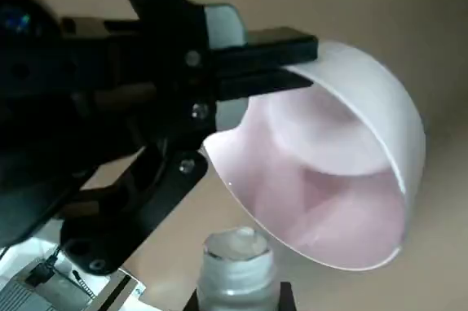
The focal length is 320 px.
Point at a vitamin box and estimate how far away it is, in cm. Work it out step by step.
Location: (235, 309)
Endpoints: (198, 305), (277, 305)
Span in the image = 277 − 198 = 79 px
True span ≈ 3.0 cm
Depth = focal length × true span / span in the image = 320 × 3.0 / 79 = 12.2 cm
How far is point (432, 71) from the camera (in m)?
0.328
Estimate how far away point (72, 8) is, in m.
0.356
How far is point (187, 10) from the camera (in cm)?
8.8
